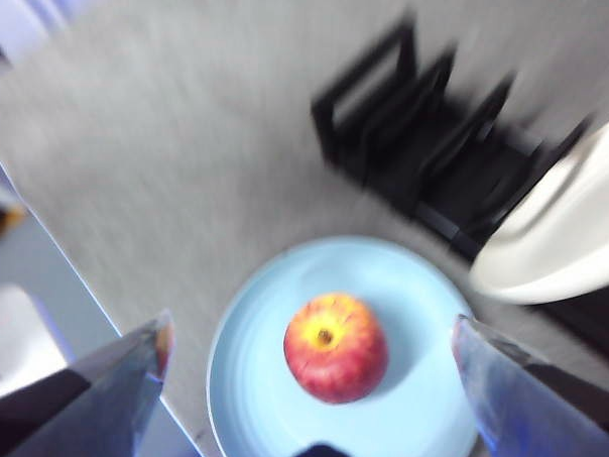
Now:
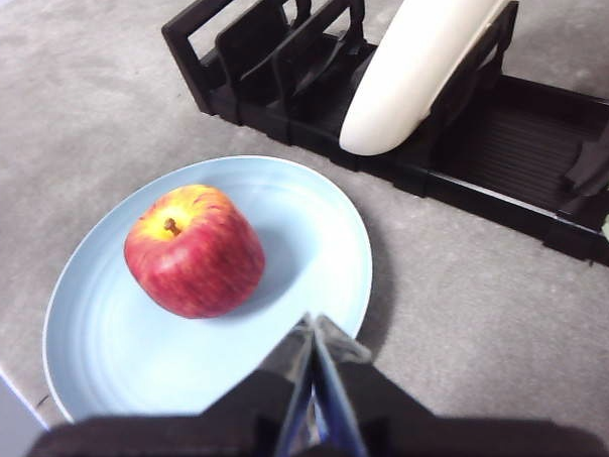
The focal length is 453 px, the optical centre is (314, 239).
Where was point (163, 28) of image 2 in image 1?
[312, 103]
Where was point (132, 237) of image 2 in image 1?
[293, 340]
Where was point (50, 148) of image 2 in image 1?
[187, 177]
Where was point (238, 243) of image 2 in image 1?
[378, 360]
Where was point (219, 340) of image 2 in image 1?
[343, 412]
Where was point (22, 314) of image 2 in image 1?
[176, 347]
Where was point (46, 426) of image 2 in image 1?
[204, 454]
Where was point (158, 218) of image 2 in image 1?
[313, 324]
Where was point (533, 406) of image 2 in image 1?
out of view
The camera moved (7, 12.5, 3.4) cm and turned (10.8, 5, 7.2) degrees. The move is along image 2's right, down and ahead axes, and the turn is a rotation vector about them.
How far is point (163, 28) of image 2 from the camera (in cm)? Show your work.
Same point in image 1: (312, 103)
Lens distortion: small
Without the rotation = (312, 103) rotated by (-10.8, -5, -7.2) degrees = (262, 195)
Parallax in y = 195 - 28 = 167 px
Pixels from centre = 195 - 239 = -44 px
Depth = (focal length * move down - pixels from centre * move ahead) / parallax = (453 * 12.5 - (-44) * 3.4) / 167 = (5662.5 - (-149.6)) / 167 = 5812.1 / 167 = 34.8 cm
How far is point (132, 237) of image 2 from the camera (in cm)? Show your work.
Same point in image 1: (293, 340)
Lens distortion: small
Without the rotation = (293, 340) rotated by (-10.8, -5, -7.2) degrees = (270, 440)
Parallax in y = 440 - 237 = 203 px
Pixels from centre = 440 - 239 = 201 px
Depth = (focal length * move down - pixels from centre * move ahead) / parallax = (453 * 12.5 - 201 * 3.4) / 203 = (5662.5 - 683.4) / 203 = 4979.1 / 203 = 24.5 cm
